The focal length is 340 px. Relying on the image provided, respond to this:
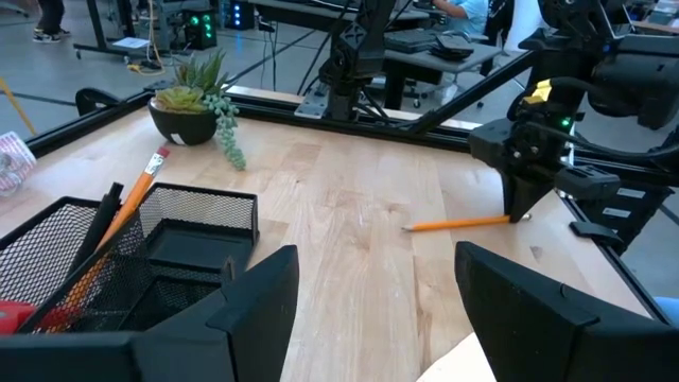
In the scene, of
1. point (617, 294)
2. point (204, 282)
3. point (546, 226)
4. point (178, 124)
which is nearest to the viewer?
point (204, 282)

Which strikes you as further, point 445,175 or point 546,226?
point 445,175

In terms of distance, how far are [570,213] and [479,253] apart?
1.526 feet

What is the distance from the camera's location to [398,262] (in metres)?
0.350

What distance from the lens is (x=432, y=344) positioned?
0.273 meters

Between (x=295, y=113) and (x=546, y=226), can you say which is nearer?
(x=546, y=226)

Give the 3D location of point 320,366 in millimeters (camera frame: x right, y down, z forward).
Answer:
(-15, 124, 249)

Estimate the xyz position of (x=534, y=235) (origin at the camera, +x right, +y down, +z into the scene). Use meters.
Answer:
(0.233, 0.048, 0.416)

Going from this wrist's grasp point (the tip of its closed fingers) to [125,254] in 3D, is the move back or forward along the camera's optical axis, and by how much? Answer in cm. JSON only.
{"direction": "forward", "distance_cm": 10.8}

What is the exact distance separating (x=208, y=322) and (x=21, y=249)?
0.213 meters

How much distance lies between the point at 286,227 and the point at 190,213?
101 millimetres

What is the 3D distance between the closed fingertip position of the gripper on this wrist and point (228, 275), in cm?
18.0

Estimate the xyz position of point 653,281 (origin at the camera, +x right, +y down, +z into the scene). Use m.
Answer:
(1.488, 0.412, 1.633)

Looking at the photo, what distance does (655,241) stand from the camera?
1924mm

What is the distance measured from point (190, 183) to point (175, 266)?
21.0 centimetres

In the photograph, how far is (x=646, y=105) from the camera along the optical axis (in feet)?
0.936

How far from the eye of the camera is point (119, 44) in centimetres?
407.8

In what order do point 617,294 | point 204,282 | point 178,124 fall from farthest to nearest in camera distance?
point 178,124
point 617,294
point 204,282

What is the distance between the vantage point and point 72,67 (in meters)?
3.681

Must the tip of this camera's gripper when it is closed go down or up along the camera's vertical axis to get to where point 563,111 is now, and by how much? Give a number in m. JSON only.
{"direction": "up", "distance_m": 0.103}

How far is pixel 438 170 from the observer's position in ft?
1.772

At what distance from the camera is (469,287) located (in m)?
0.096

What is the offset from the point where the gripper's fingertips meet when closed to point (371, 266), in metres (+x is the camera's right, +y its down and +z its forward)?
(0.020, 0.052, 0.232)

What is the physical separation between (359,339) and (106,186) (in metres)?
0.353

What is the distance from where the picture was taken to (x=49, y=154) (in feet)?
1.508

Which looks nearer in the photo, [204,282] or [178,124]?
[204,282]

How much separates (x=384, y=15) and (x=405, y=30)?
865 mm
